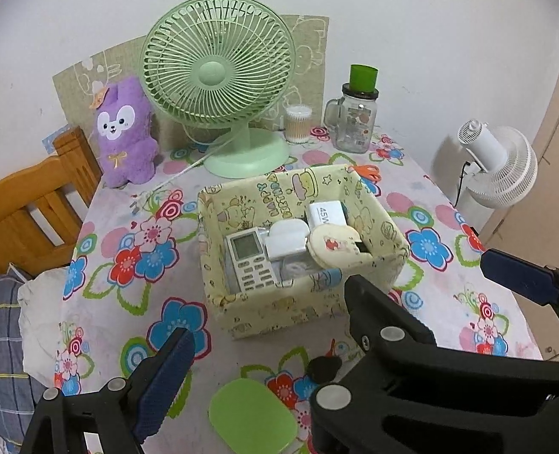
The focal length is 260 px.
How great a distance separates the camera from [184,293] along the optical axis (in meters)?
0.315

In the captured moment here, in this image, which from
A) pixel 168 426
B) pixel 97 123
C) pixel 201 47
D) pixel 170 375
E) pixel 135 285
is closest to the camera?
pixel 170 375

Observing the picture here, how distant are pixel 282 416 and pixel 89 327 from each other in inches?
11.22

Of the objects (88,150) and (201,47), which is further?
(88,150)

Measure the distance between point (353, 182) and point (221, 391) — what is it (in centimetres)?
28.8

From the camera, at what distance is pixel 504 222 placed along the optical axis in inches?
39.13

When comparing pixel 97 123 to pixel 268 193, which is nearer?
pixel 268 193

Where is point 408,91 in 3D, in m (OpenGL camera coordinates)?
(0.342, 0.384, -0.585)

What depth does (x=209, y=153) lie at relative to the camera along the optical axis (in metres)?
0.495

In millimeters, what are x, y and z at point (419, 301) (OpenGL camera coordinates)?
(184, -93, -296)

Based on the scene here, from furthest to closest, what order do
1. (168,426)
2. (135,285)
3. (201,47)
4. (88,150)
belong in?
(88,150) → (135,285) → (201,47) → (168,426)

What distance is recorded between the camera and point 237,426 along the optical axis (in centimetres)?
20.1

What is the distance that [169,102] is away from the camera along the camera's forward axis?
0.324m

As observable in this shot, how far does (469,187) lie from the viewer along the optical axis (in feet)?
2.153

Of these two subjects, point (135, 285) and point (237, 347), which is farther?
point (135, 285)

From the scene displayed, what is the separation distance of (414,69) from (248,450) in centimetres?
82.9

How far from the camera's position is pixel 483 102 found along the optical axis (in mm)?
622

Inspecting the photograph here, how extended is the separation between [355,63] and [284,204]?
0.435 meters

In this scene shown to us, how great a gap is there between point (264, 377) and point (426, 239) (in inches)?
12.35

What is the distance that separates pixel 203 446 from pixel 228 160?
0.457 meters

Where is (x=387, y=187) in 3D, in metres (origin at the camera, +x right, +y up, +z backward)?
(0.197, 0.076, -0.450)

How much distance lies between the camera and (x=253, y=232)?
34.5 centimetres

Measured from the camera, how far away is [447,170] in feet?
2.762
